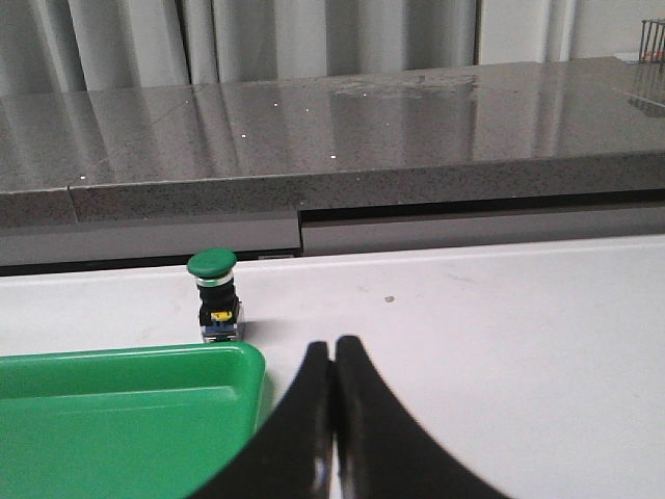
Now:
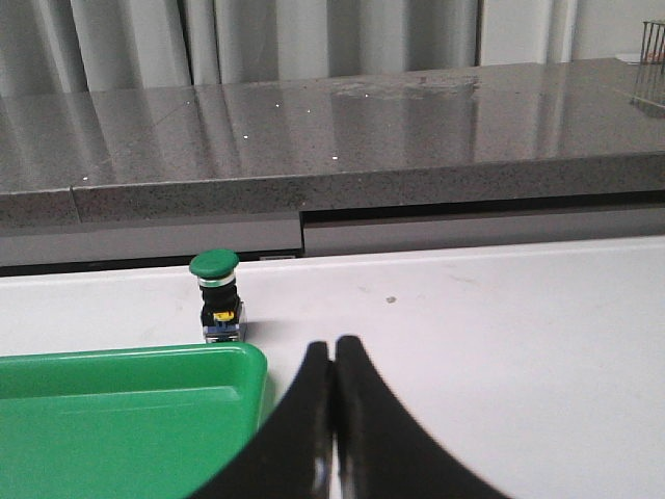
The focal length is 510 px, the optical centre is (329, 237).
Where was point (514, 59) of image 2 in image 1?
[513, 58]
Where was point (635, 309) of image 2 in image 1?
[634, 308]
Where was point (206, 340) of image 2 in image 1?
[204, 340]
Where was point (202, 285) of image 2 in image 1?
[199, 284]
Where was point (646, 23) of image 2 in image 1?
[645, 22]
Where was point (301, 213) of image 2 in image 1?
[300, 212]
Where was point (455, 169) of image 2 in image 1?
[454, 168]
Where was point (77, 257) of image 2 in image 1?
[75, 256]
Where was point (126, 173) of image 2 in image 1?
[123, 172]
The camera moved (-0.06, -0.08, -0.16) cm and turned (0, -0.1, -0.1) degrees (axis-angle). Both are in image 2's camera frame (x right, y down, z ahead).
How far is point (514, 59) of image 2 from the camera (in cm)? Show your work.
Same point in image 1: (513, 58)
Lens distortion: small
Corrected for the turn = (513, 58) rotated by (0, 0.1, 0.1) degrees = (514, 58)
Shift in y = 58 - 59 = -1 px, too small to triangulate
Estimated depth ≈ 107.7 cm
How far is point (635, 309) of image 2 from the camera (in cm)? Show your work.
Same point in image 1: (634, 308)
Lens distortion: small
Corrected for the turn = (634, 308) rotated by (0, 0.1, 0.1) degrees = (635, 309)
Shift in x = 635 - 635 = 0 px, too small to triangulate
Estimated depth ≈ 44.7 cm
